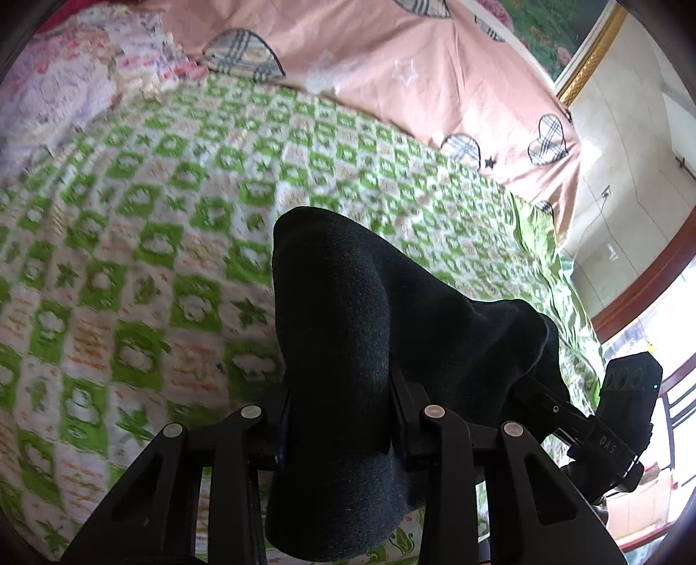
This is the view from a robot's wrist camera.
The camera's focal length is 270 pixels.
Input: What's the spatial distance between the folded black fleece pants at column 348, row 330 and the spot at column 433, row 69?
Output: About 60.5 cm, straight-line.
Input: Compute the depth of the folded black fleece pants at column 348, row 330 in camera coordinates.
Output: Depth: 10.1 cm.
Input: Compute the depth of the spot at column 545, row 378 in camera coordinates.
Output: Approximately 16.9 cm.
Input: How much distance separates the camera from the spot at column 309, row 302?
Output: Close to 11.1 cm.
Input: The spot at column 518, row 286 vs the spot at column 288, row 280, which is nearer the lens?
Output: The spot at column 288, row 280 is closest.
Input: Which is farther away in this picture, the spot at column 433, row 69 or the spot at column 192, row 349?
Output: It's the spot at column 433, row 69.
Input: Looking at this photo, what's the depth of the spot at column 343, row 407?
Output: It's roughly 8.5 cm from the lens.
